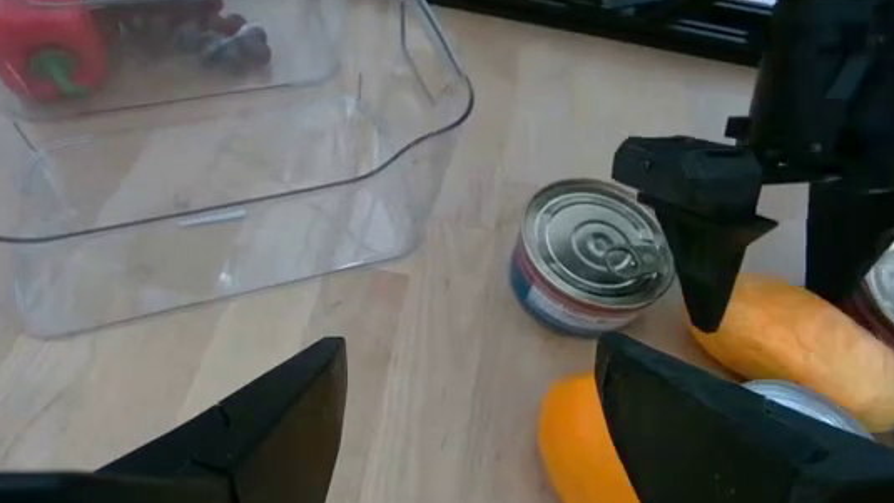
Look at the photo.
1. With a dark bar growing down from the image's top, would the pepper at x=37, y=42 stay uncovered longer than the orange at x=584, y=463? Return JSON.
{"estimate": "no"}
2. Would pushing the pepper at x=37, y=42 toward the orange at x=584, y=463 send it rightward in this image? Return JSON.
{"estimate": "yes"}
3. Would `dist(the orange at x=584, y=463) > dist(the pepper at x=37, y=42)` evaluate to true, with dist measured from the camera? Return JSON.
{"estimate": "no"}
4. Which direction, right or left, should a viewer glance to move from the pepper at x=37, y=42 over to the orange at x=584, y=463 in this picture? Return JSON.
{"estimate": "right"}
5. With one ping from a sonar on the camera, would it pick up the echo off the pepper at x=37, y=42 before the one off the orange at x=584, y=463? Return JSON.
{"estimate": "no"}
